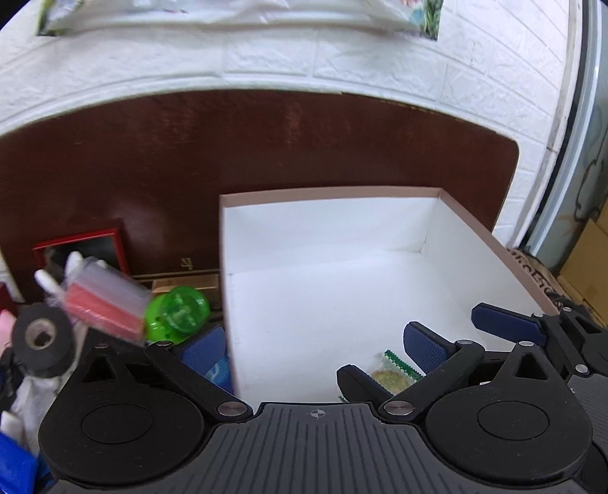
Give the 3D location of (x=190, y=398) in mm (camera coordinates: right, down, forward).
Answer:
(-33, 37, 63)

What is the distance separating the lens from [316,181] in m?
0.323

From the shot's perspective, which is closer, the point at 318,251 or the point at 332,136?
the point at 332,136

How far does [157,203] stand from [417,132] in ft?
1.062

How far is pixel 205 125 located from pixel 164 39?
0.114m

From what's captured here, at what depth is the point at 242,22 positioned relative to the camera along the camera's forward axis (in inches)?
7.84

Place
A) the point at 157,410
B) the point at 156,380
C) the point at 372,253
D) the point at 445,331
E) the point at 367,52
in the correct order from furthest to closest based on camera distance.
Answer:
the point at 372,253 > the point at 445,331 > the point at 367,52 > the point at 156,380 > the point at 157,410

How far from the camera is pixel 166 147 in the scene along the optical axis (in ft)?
0.805

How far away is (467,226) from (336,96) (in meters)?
0.227

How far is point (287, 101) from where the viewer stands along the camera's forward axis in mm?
258

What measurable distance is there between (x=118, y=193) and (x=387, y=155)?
0.319 metres

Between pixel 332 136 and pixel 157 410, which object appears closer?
pixel 157 410

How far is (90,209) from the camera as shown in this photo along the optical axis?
0.247m

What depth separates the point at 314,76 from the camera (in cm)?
27.4

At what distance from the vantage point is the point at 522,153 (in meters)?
0.455

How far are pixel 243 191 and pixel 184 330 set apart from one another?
162 millimetres

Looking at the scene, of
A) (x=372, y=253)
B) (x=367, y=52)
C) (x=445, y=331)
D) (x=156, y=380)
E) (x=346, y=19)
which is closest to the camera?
(x=156, y=380)

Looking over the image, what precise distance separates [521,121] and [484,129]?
18.1 cm

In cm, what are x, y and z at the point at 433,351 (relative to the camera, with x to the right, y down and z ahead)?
(4.9, 3.8, 10.7)

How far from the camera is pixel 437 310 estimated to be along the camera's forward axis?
35.2 centimetres

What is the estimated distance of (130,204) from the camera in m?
0.264

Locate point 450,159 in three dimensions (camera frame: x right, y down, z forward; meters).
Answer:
(0.193, -0.142, 0.357)
